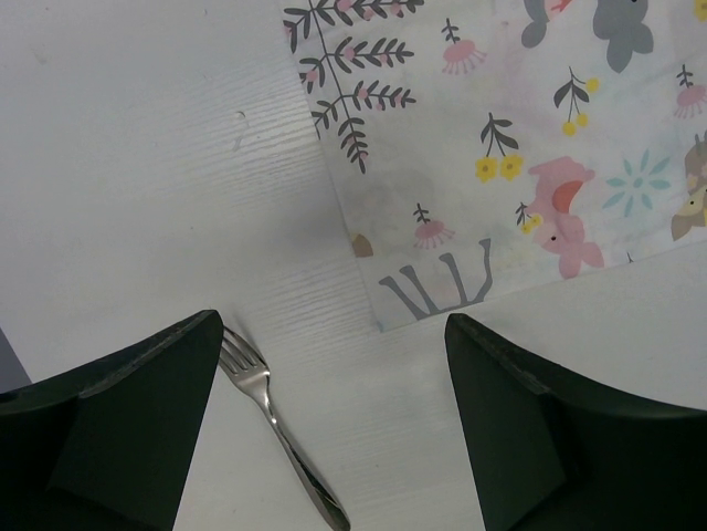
depth at the spot at [622, 32] (centimetres): 23.4
nearer of the spot at [333, 468] and the spot at [255, 53]: spot at [255, 53]
distance from the fork at pixel [280, 430] to the spot at [607, 487] (centimetres): 26.1
lens-to-fork at pixel [280, 430] distance (centimetres): 29.5
Euclidean the spot at [255, 53]–the spot at [506, 483] (centimetres): 23.3
the spot at [88, 217]–the spot at [622, 32] distance (centimetres): 32.2
nearest to cam (the spot at [88, 217]|the spot at [506, 483]): spot at [506, 483]
